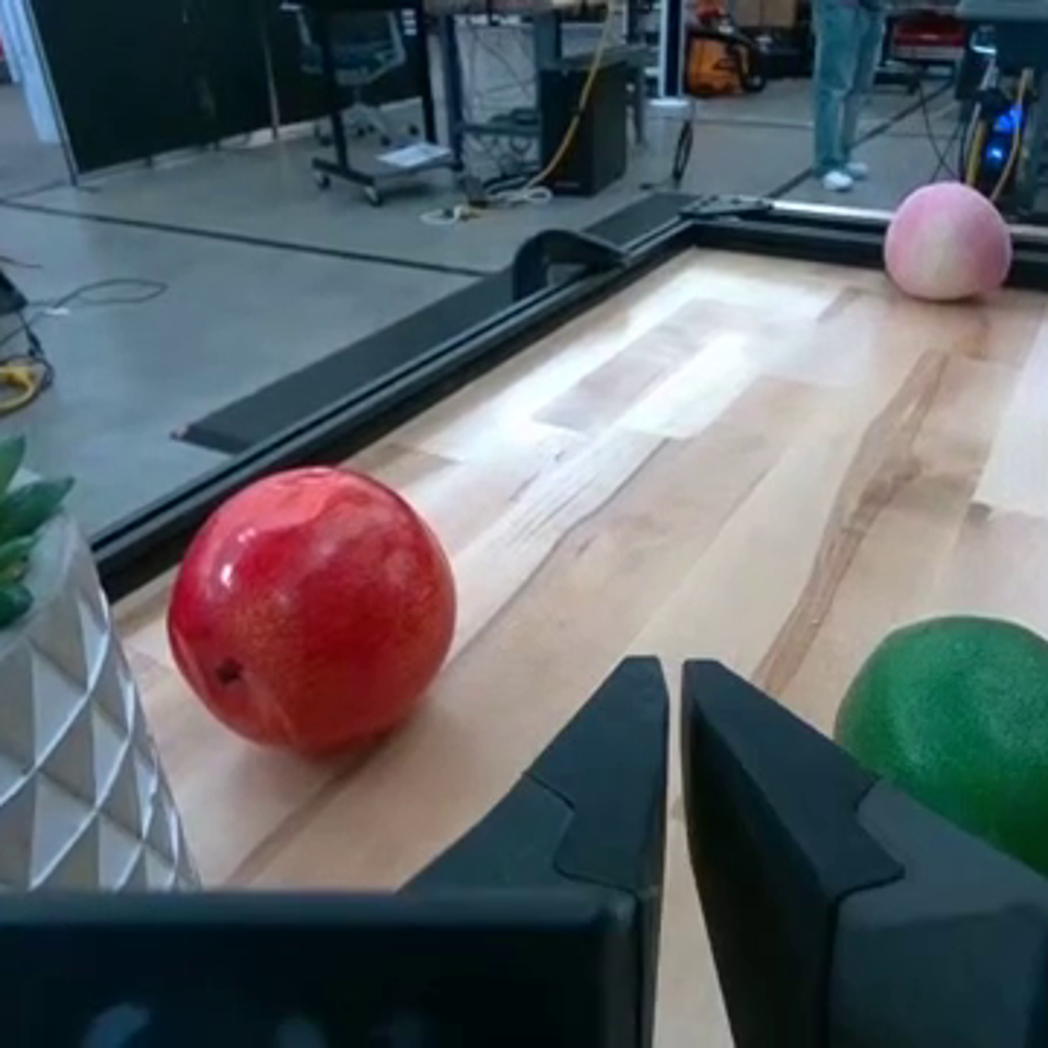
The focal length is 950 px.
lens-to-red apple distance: 25.0cm
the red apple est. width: 7.9cm
